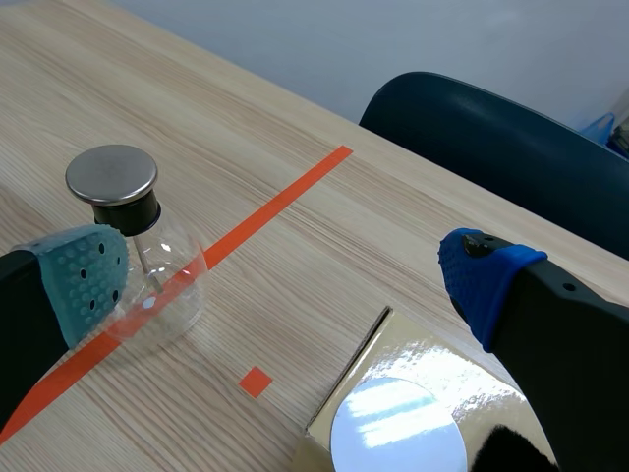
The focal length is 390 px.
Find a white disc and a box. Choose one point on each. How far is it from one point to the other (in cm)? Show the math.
White disc: pixel (391, 427), depth ≈ 20.8 cm
Box: pixel (398, 349), depth ≈ 23.9 cm
Offset across the image ≈ 3.5 cm
Depth offset = 23.9 - 20.8 = 3.1 cm
Straight-line distance = √(offset across the image² + depth offset²) = √(3.5² + 3.1²) = 4.7 cm
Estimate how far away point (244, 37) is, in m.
0.959
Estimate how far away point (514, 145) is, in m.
0.537
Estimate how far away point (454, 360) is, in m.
0.237
